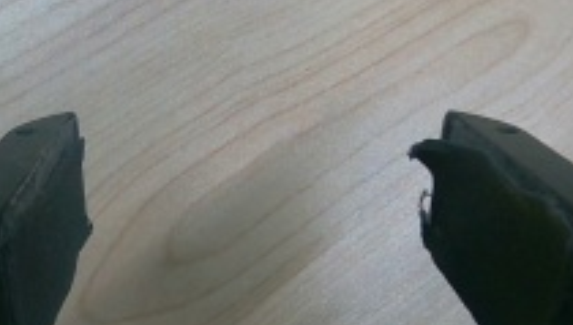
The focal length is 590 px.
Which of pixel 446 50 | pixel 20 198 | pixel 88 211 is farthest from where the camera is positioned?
pixel 446 50

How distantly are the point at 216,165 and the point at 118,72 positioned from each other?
1.19 inches

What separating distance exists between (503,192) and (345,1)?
0.233ft

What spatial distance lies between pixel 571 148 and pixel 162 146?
0.100 m

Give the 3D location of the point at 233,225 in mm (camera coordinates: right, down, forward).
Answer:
(-12, 14, 132)

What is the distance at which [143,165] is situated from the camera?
0.129m

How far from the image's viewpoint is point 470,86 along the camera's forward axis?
14.9 cm

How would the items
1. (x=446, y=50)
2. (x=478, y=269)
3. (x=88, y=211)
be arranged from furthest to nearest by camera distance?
(x=446, y=50) > (x=88, y=211) > (x=478, y=269)

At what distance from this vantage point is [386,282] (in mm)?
138

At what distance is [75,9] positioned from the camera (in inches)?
5.09

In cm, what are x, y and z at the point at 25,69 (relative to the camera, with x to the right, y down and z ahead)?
(-5.7, -2.1, 12.5)

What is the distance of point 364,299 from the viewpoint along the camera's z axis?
13.6cm

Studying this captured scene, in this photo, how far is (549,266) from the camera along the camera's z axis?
0.081 metres

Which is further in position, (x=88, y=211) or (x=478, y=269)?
(x=88, y=211)

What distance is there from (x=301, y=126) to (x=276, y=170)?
12 mm

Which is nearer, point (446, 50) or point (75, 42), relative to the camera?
point (75, 42)

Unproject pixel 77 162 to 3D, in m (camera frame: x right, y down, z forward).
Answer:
(-0.036, 0.000, 0.099)

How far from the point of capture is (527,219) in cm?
8.5

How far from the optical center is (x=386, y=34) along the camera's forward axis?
146 mm

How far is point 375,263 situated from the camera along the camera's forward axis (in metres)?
0.138
